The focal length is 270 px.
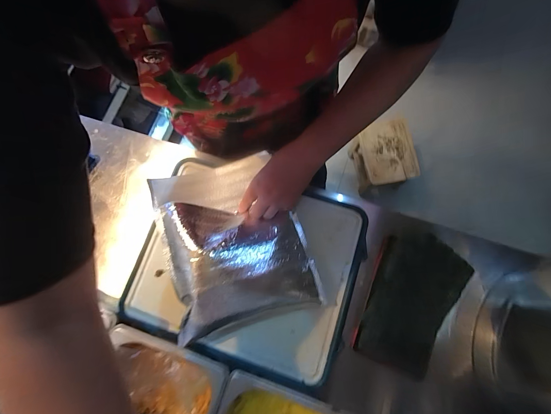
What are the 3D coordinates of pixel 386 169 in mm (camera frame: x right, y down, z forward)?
(451, -152, 1104)

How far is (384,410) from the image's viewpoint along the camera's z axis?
0.51 metres

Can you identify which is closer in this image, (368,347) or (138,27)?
(138,27)

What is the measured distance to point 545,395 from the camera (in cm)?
38.0

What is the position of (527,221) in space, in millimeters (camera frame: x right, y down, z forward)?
(1042, 60, 1127)

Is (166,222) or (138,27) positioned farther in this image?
(166,222)

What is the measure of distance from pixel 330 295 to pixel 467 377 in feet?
0.94

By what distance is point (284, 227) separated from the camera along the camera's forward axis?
45.2 cm

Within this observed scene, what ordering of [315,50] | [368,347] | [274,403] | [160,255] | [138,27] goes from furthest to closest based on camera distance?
[160,255] > [368,347] > [274,403] > [315,50] > [138,27]

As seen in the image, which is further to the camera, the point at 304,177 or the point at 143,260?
the point at 143,260

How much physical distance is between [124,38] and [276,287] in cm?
37.0

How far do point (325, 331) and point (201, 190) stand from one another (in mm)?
321

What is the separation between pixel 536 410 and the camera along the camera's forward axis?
381mm

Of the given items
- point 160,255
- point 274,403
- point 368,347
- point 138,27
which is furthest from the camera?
point 160,255

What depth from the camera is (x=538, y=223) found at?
108.2cm

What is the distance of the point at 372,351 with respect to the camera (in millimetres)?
426

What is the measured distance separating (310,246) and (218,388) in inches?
9.57

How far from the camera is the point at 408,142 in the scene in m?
1.12

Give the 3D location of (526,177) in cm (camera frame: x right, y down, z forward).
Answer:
(106.7, -12.6, 115.8)

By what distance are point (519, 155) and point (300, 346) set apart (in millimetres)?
1394

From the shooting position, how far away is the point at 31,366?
0.20 meters

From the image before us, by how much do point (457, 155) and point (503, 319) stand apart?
127.1 centimetres

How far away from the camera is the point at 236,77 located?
0.799ft
